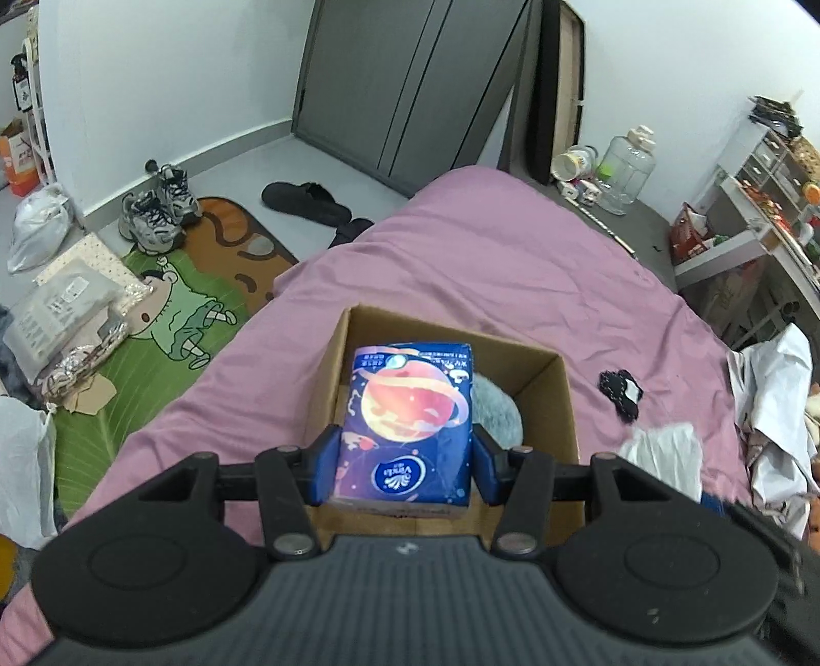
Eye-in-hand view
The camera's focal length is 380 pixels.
1. For a two-finger grasp, how wide is the blue-and-white tissue pack? Round it.
5 cm
2. the blue-and-white tissue pack or the cardboard box near [531, 375] nearer to camera
the blue-and-white tissue pack
